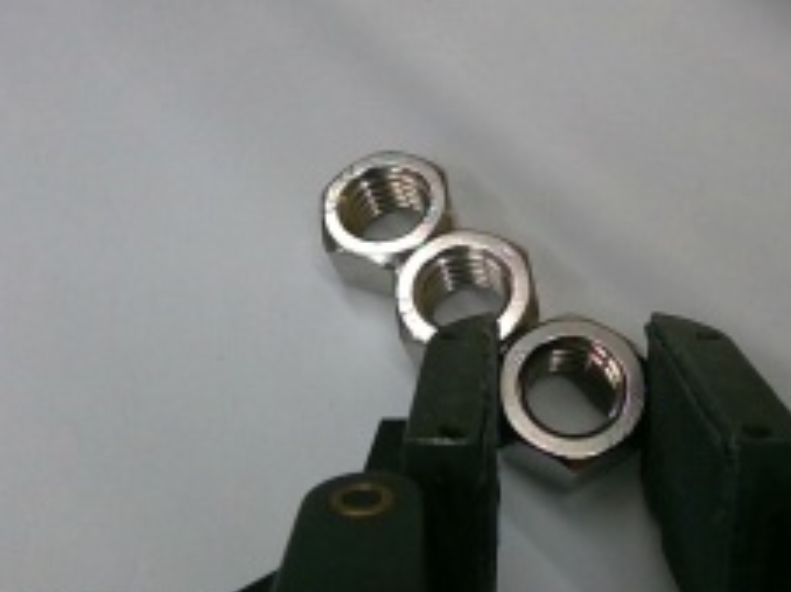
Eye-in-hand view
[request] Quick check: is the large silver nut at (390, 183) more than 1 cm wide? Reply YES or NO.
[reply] YES.
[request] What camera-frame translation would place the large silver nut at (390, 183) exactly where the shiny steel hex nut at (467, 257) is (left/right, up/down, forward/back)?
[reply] Right 1.4 cm / down 1.3 cm / back 1.1 cm.
